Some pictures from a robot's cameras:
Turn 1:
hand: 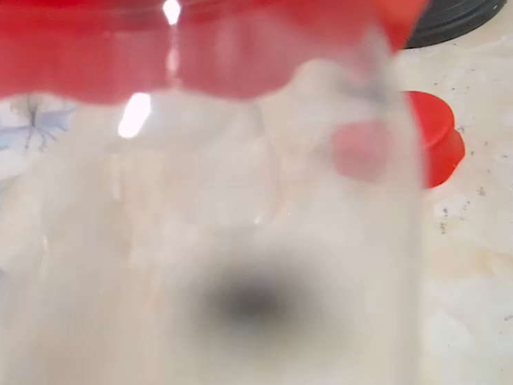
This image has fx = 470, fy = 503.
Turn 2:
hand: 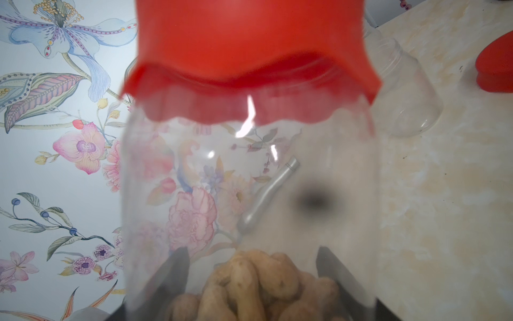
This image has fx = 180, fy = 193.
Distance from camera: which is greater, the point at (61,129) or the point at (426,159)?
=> the point at (61,129)
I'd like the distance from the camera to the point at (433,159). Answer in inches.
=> 9.4in
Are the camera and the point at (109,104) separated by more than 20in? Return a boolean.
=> false
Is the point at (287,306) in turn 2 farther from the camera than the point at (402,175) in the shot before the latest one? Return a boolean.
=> false
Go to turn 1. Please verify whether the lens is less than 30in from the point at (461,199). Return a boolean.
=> true
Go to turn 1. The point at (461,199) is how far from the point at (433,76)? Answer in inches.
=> 4.8in
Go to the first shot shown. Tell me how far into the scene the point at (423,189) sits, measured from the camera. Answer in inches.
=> 14.2in
